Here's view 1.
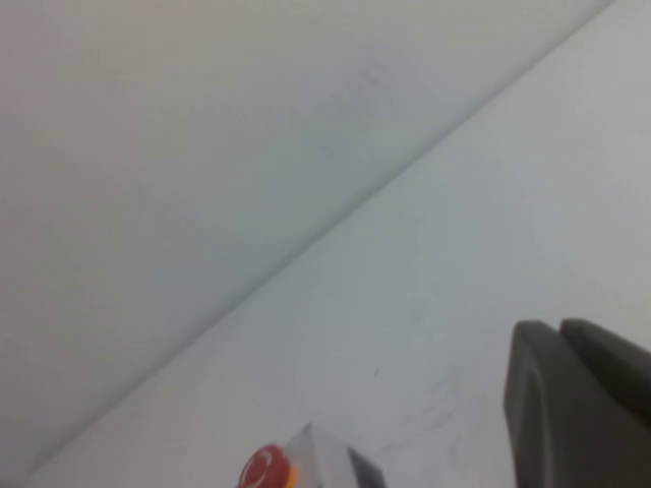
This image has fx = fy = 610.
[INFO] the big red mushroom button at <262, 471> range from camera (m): 0.377
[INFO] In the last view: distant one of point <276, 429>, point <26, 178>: point <26, 178>
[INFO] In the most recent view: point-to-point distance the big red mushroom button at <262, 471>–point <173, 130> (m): 0.370
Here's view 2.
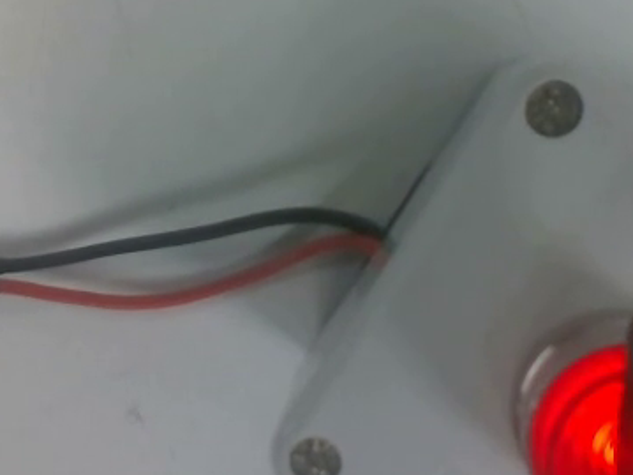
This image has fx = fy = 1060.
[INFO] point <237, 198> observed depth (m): 0.206
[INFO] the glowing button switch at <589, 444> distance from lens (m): 0.130
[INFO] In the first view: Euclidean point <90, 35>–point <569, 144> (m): 0.427
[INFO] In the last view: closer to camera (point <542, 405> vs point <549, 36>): point <542, 405>
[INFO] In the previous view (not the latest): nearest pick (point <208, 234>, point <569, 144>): point <569, 144>
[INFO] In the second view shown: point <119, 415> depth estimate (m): 0.216
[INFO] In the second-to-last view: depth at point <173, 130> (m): 0.621
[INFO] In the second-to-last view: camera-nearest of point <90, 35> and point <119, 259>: point <90, 35>
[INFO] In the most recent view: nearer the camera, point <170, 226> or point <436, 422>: point <436, 422>
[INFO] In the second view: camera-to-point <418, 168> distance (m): 0.201
